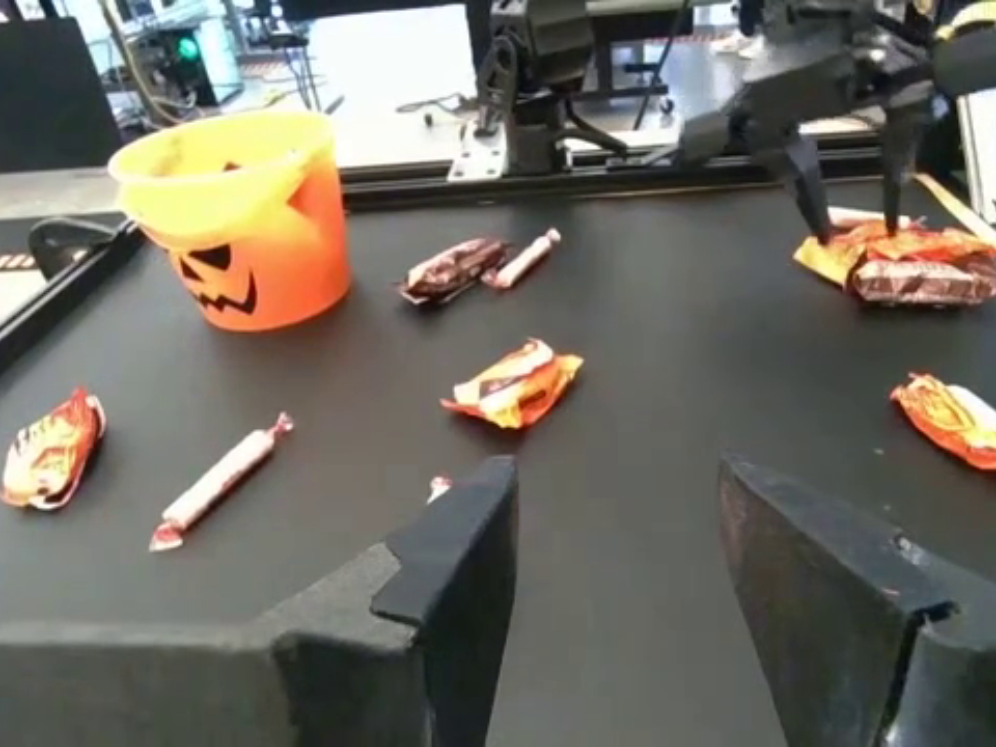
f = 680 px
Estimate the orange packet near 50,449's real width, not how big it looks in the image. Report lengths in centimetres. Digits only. 4.1
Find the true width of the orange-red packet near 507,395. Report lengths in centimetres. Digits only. 4.1
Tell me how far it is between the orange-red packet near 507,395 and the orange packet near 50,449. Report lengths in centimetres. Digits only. 24.4
